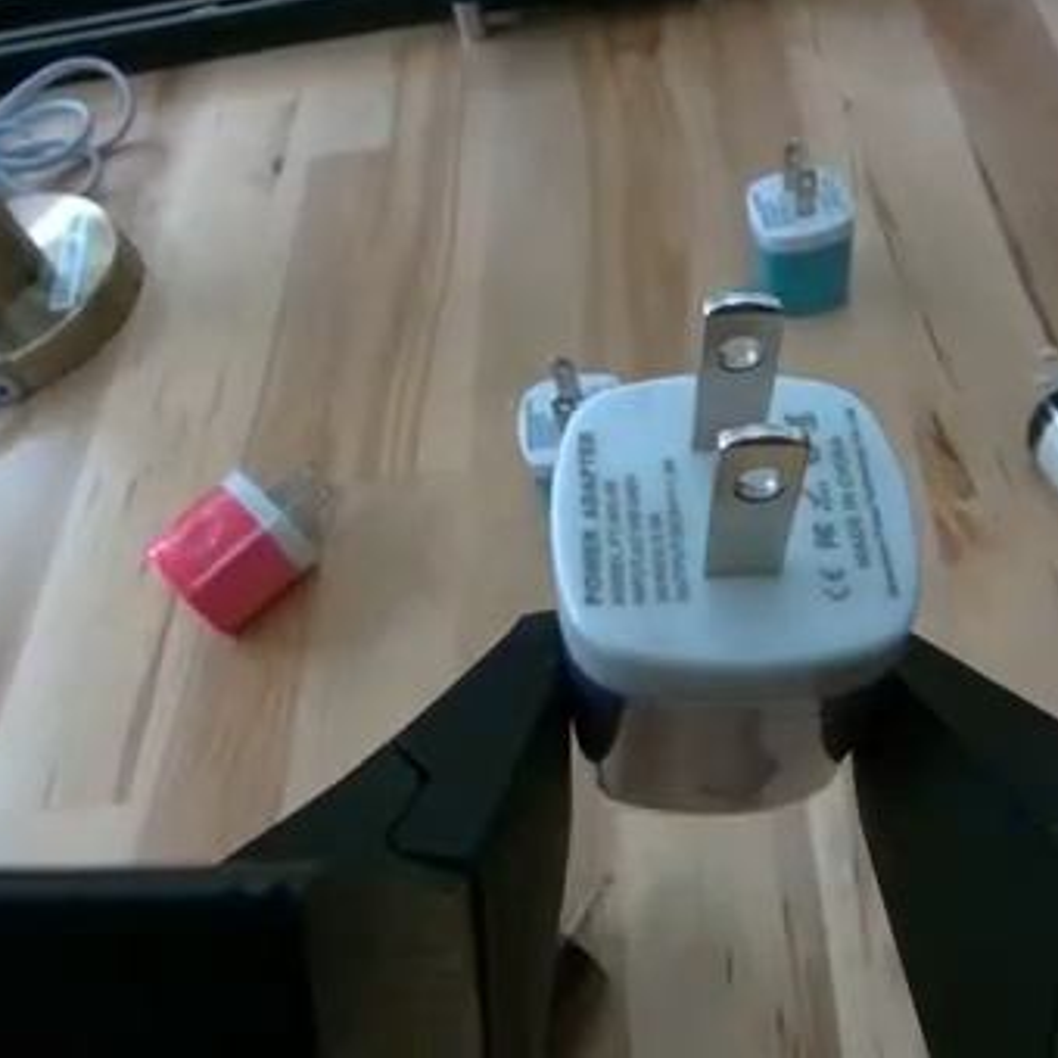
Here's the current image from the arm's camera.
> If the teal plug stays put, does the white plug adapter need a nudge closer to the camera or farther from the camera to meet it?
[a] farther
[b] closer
a
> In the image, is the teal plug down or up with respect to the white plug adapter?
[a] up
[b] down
a
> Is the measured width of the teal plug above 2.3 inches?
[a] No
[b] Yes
a
